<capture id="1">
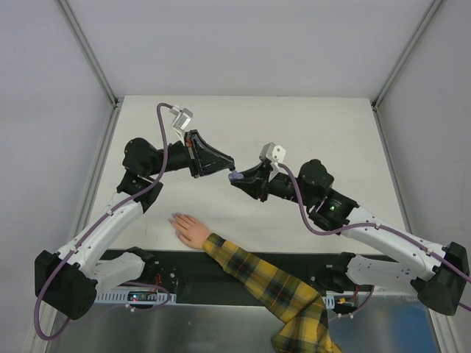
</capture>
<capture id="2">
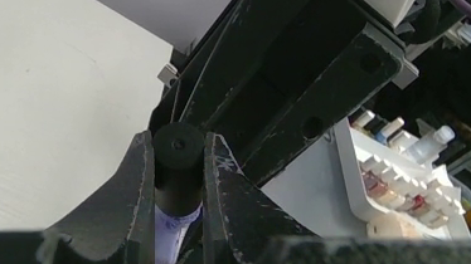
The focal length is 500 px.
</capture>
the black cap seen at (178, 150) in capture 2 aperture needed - 13mm
